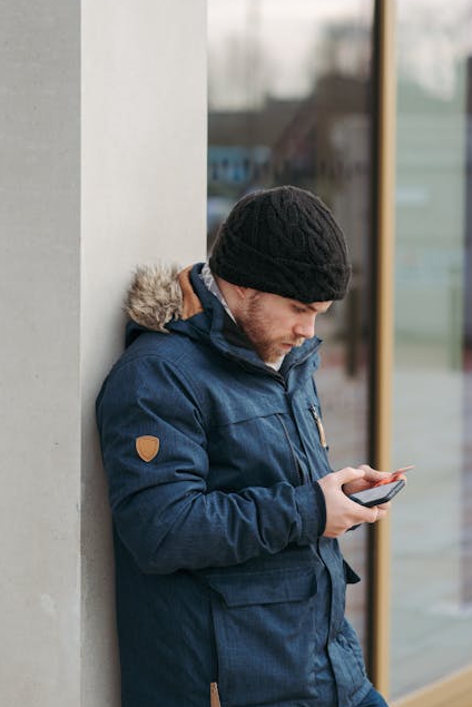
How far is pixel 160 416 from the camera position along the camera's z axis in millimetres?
3567

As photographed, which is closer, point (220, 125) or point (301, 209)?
point (301, 209)

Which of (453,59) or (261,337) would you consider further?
(453,59)

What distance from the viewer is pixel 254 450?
3.72 meters

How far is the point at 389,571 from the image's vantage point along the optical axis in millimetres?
6759

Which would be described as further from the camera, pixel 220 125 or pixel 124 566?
pixel 220 125

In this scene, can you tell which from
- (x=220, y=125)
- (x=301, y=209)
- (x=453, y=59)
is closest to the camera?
(x=301, y=209)

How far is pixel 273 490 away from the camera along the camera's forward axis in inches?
142

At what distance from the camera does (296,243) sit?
3589 millimetres

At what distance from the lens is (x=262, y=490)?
11.8 ft

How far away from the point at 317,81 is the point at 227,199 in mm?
721

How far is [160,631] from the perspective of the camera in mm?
3731

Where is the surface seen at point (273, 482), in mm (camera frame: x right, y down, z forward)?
(67, 233, 3730)

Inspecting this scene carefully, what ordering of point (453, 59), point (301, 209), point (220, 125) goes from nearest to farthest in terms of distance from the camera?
1. point (301, 209)
2. point (220, 125)
3. point (453, 59)

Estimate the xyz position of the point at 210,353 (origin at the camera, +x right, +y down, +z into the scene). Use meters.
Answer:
(-0.05, 0.00, 3.77)

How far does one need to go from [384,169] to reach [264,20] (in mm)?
962

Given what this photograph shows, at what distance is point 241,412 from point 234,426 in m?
0.04

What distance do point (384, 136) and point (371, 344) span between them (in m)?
0.66

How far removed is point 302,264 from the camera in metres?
3.59

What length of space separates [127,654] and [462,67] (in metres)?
3.85

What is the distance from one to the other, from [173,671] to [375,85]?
318 cm

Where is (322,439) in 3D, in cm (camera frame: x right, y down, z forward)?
(17, 17, 406)

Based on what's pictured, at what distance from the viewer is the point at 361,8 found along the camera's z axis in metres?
6.34
